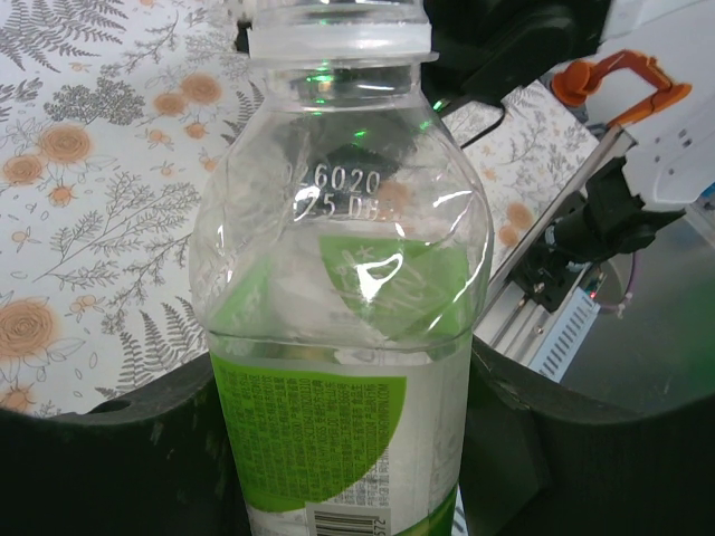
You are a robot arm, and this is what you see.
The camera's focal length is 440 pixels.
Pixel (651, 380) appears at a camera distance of 53.4cm.
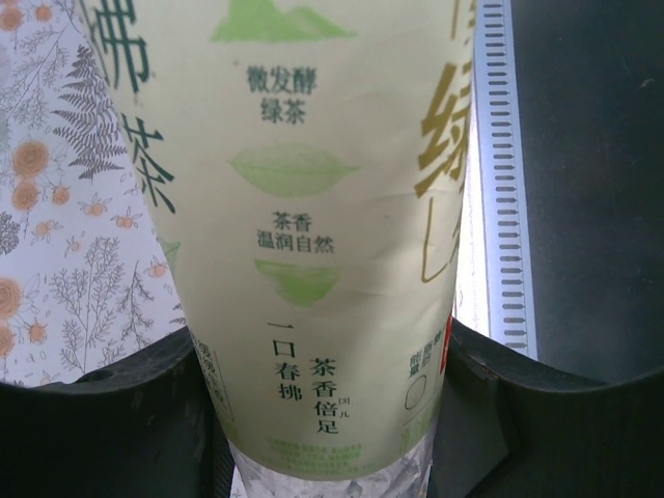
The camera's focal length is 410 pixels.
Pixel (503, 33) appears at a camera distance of 41.3cm.
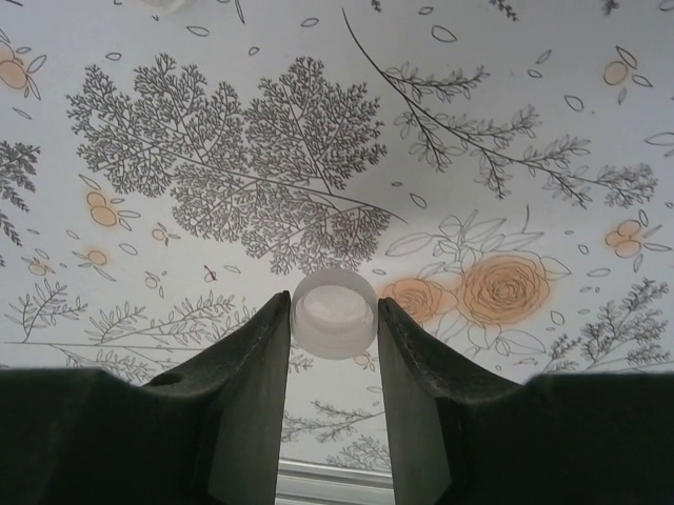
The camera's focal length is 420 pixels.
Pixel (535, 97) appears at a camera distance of 14.2cm.
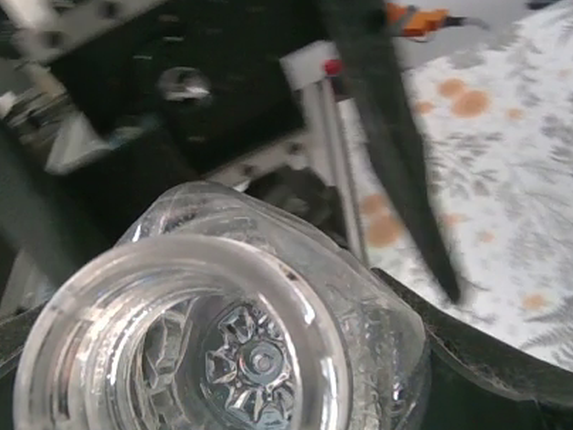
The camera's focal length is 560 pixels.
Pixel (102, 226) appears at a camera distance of 19.6cm.
